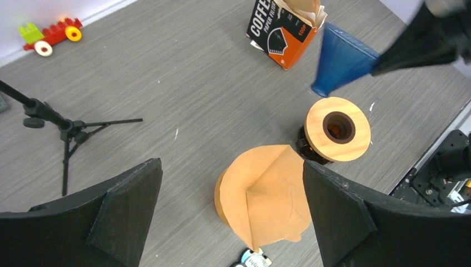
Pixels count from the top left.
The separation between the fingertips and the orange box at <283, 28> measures 0.41 m.
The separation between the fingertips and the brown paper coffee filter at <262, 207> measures 0.17 m.
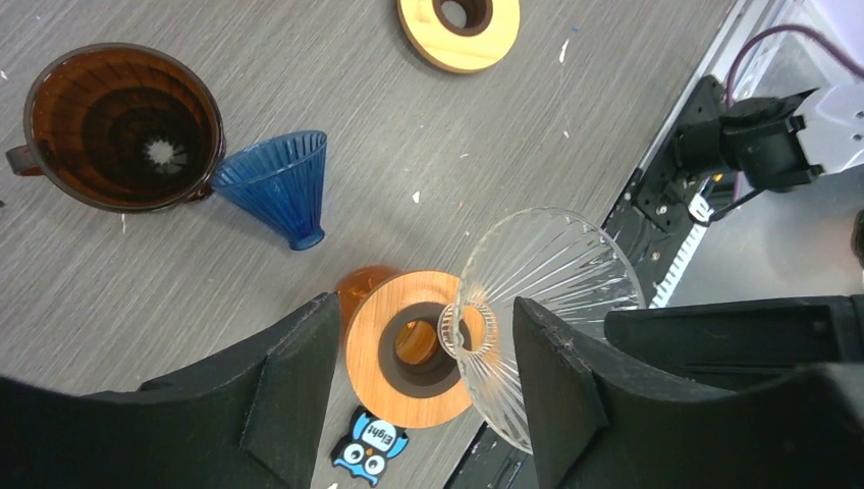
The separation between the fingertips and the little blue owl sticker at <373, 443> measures 0.30 m.
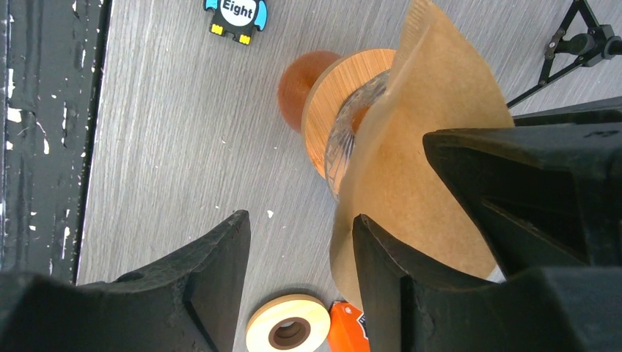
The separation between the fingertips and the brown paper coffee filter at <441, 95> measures 0.08 m.
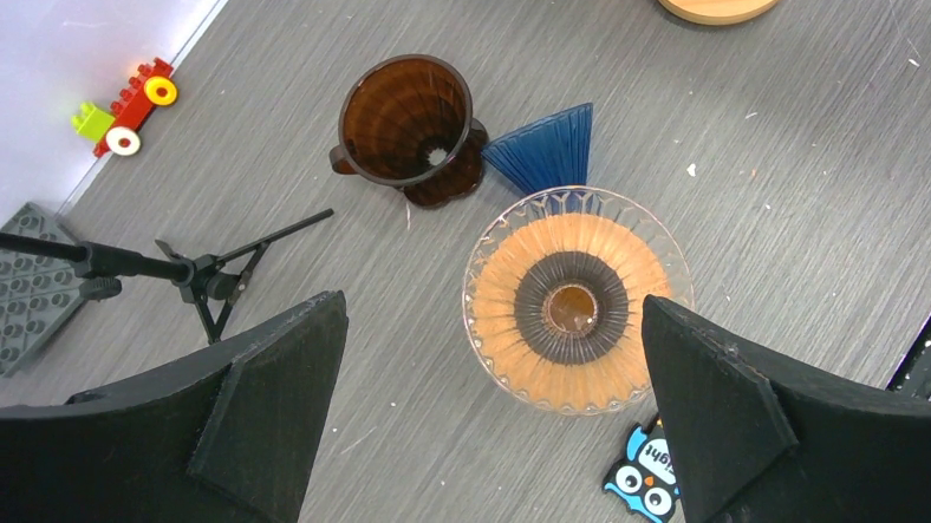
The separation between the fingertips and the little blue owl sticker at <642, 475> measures 0.27 m.
